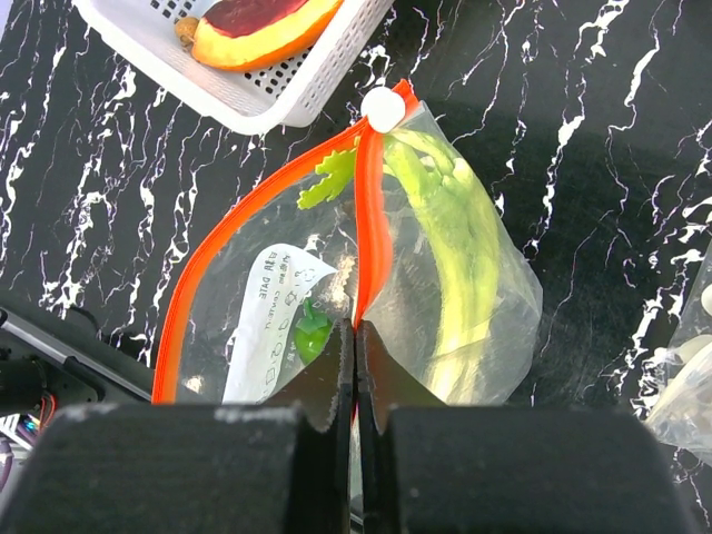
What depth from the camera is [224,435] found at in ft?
0.108

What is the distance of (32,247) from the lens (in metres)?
0.542

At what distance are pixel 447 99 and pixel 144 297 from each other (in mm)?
382

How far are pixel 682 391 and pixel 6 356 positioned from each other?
695mm

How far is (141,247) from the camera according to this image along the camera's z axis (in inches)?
19.28

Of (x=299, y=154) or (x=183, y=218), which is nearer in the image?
(x=299, y=154)

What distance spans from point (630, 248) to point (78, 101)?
0.624 meters

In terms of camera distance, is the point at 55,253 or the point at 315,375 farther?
the point at 55,253

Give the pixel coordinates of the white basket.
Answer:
(312, 95)

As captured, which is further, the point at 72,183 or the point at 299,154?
the point at 72,183

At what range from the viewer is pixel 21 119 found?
560 mm

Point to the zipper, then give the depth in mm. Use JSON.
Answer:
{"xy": [373, 211], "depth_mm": 109}

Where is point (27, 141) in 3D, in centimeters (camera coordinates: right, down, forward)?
(-43.0, -16.8, 55.5)

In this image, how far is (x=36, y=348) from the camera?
52.2 cm

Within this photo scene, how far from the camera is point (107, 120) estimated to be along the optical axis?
0.516m

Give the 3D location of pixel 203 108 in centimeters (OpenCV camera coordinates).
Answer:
(-12.7, -13.1, 34.8)

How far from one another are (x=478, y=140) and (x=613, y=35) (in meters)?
0.134

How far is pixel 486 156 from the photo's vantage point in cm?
38.1

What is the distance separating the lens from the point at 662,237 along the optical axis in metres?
0.337
